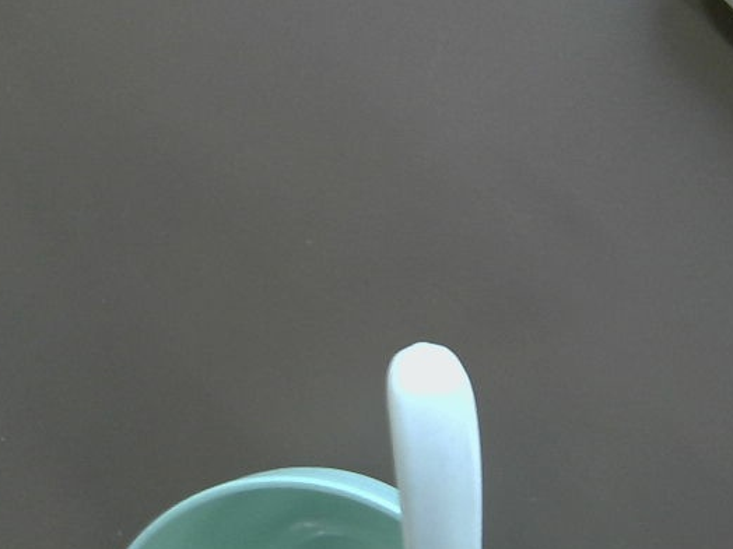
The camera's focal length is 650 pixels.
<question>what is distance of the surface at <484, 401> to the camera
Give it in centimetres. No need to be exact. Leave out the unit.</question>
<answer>23</answer>
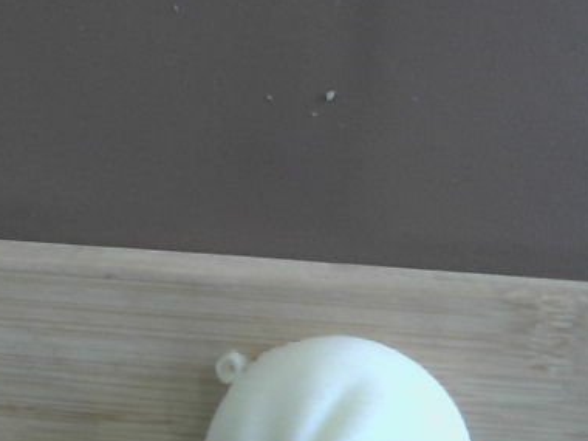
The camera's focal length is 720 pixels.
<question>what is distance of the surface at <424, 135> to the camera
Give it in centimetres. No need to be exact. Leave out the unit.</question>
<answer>18</answer>
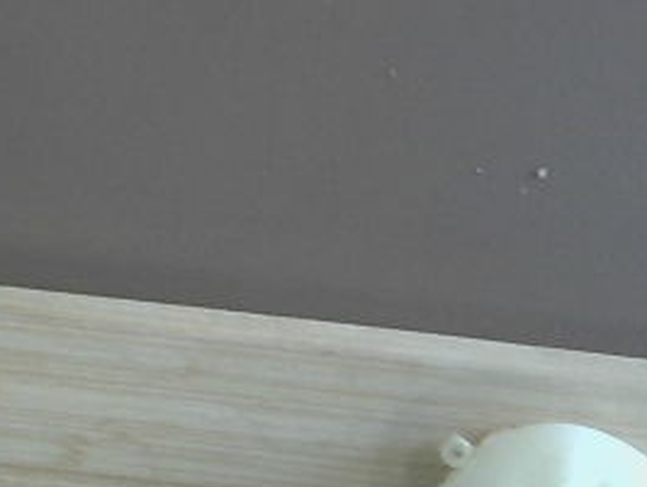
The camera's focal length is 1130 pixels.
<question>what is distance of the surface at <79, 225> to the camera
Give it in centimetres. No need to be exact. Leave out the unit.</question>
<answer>27</answer>
